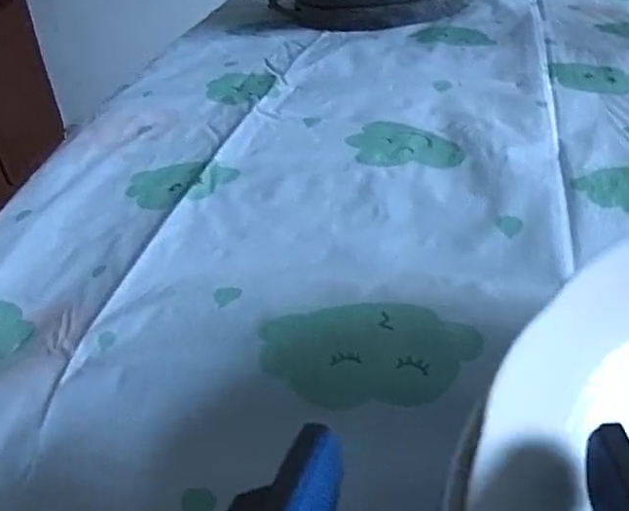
The camera sees point [134, 393] at a depth of 196 mm.
The camera sees point [226, 224] at a depth of 273 mm.
The camera sees point [304, 311] at a depth of 216 mm.
The camera sees point [77, 49] at a depth of 2096 mm.
The camera sees point [142, 290] at a depth of 242 mm.
